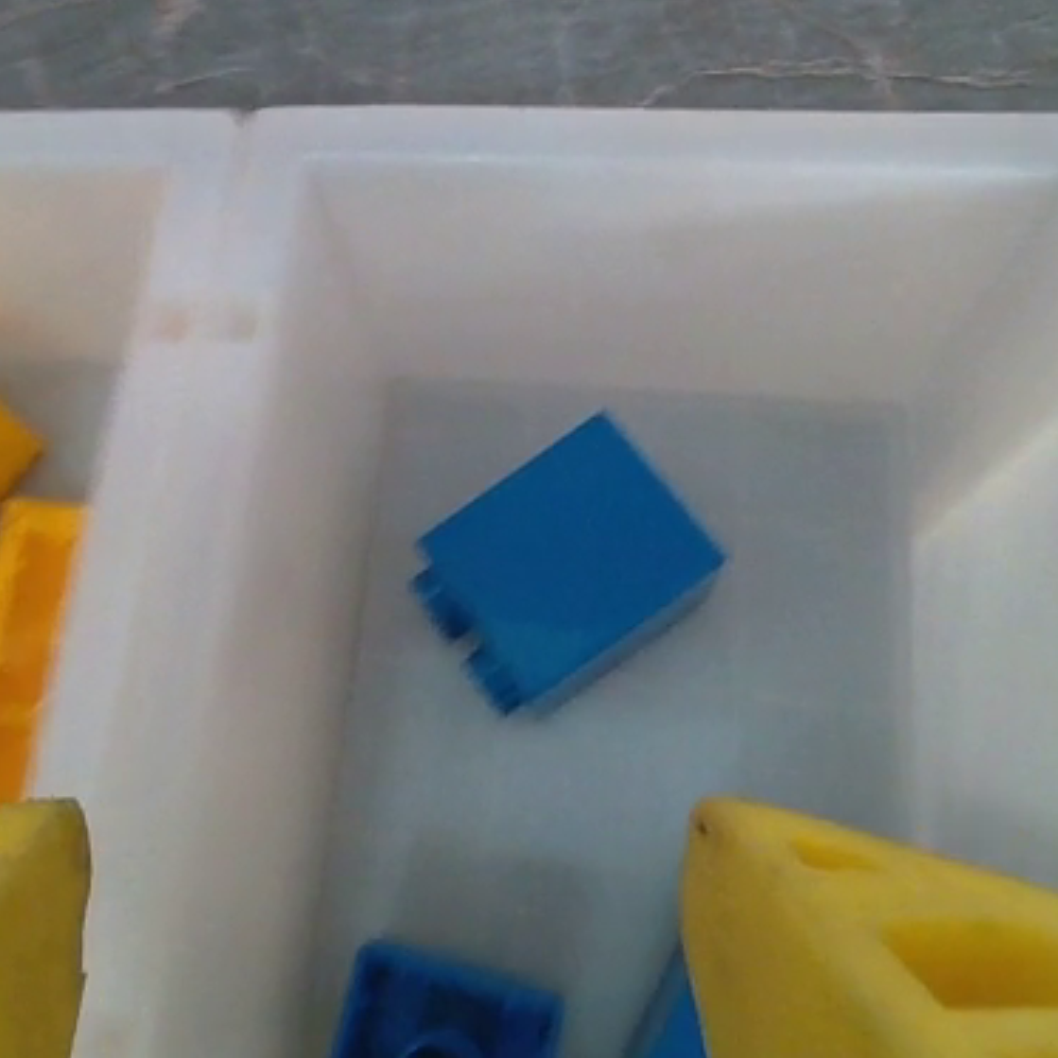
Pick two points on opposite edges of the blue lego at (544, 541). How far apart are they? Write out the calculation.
Real span ≈ 3.4 cm
Endpoints: (500, 479), (626, 654)
Span in pixels = √((626 - 500)² + (654 - 479)²) = 216 px
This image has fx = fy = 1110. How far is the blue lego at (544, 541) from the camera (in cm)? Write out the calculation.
Distance from the camera = focal length × real span / span in pixels = 1110 × 3.4 / 216 = 17.5 cm
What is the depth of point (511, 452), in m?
0.218
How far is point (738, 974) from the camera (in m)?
0.081
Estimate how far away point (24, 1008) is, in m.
0.078
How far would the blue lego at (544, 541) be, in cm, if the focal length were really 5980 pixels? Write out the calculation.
Distance from the camera = focal length × real span / span in pixels = 5980 × 3.4 / 216 = 94.1 cm
